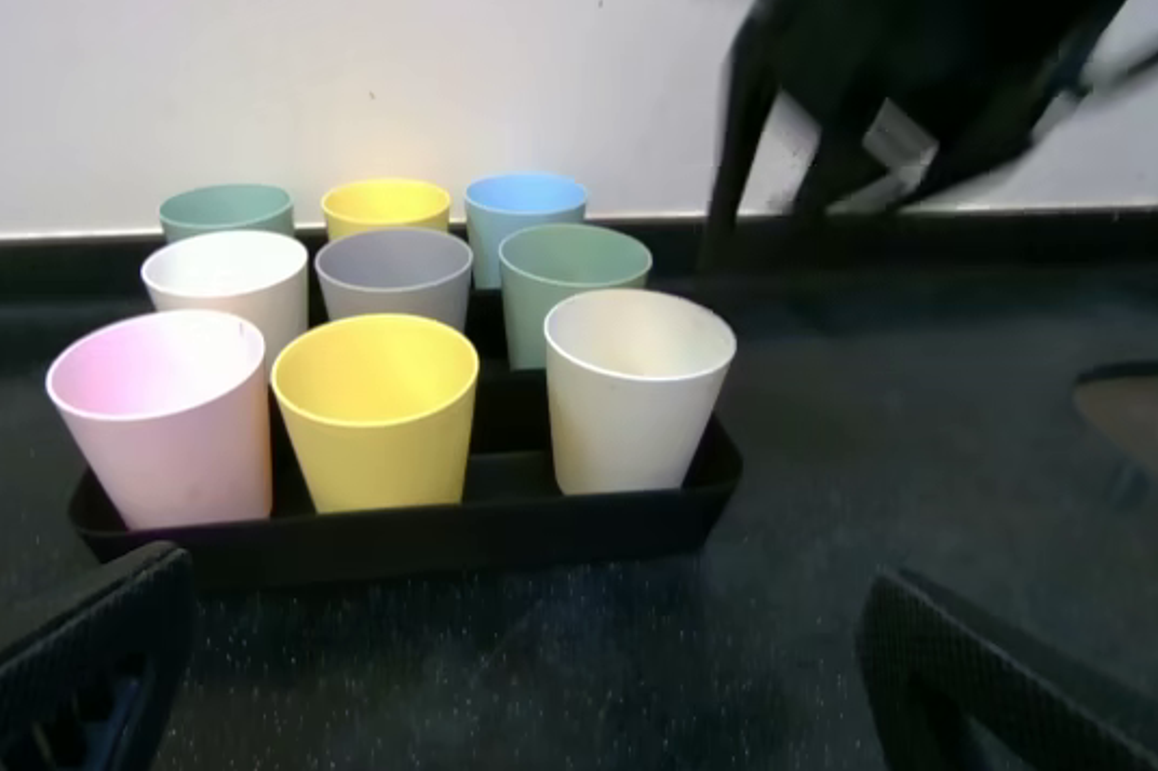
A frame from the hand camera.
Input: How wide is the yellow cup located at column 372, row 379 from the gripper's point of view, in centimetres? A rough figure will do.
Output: ~7 centimetres.
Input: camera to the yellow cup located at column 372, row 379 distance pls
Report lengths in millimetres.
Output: ~303 millimetres.
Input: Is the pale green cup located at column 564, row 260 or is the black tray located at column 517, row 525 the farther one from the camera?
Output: The pale green cup.
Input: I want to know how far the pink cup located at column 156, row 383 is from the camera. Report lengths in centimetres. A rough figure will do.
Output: ~29 centimetres.
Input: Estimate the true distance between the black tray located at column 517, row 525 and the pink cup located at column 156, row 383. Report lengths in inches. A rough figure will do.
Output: ~6 inches.
